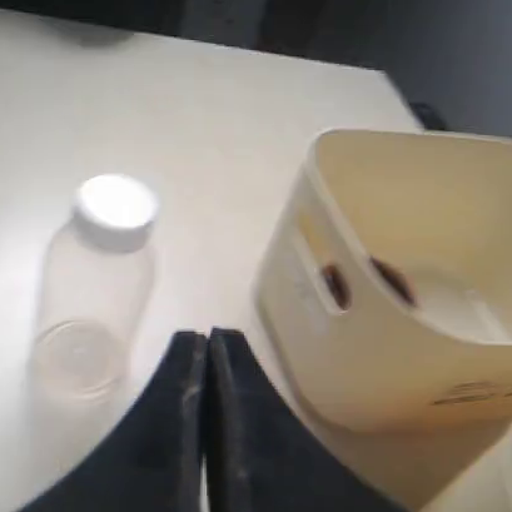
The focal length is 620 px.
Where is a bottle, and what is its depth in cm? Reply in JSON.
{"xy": [98, 261], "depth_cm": 30.4}
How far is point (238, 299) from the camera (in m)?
0.482
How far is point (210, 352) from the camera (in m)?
0.104
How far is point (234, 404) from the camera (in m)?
0.088
